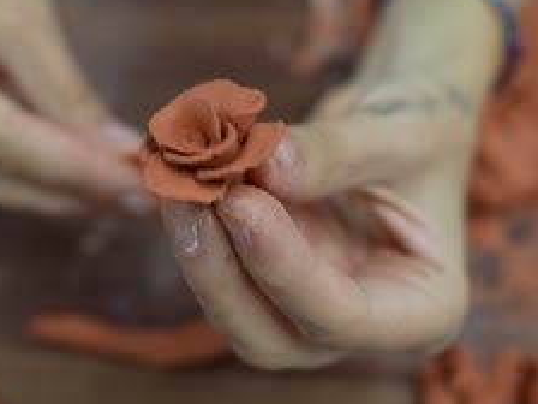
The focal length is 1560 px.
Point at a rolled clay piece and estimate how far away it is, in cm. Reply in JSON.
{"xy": [133, 340], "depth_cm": 57.9}
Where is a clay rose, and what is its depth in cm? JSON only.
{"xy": [207, 143], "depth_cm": 41.2}
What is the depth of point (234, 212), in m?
0.428
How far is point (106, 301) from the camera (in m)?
0.598
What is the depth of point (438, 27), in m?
0.596
